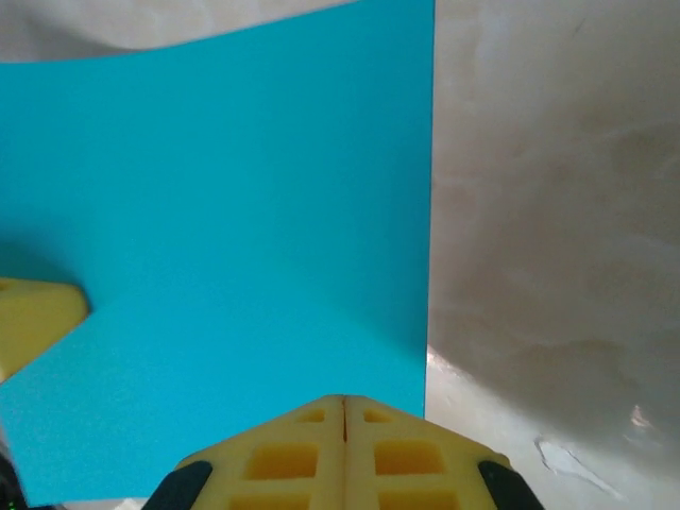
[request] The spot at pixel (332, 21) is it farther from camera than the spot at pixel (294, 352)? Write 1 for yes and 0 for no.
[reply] 0
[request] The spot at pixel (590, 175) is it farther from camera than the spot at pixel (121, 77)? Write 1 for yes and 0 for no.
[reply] 0
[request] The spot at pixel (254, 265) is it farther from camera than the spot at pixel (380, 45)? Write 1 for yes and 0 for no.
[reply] 1
